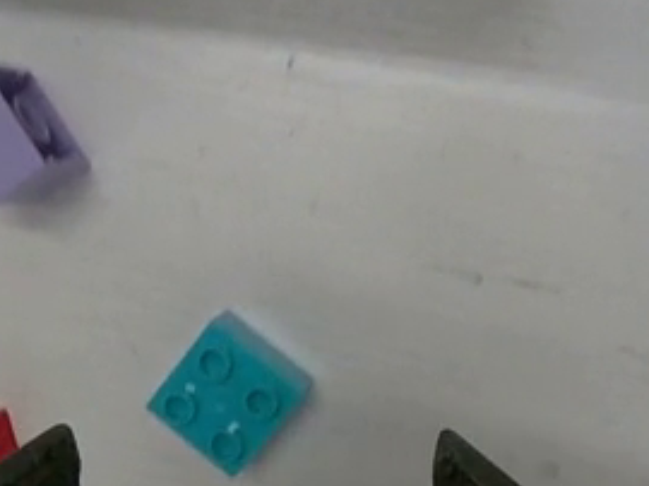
Question: In the robot's view, is the light blue flat brick at (229, 393) narrower than 2.4 in? Write 1 for yes and 0 for no.
Answer: 1

Question: When the lilac brick at (8, 133) is moved to the light blue flat brick at (229, 393), is the motion up or down in the image?
Answer: Down.

Question: In terms of the image's left and right, which way does the lilac brick at (8, 133) go to reach the light blue flat brick at (229, 393)?
Answer: Right.

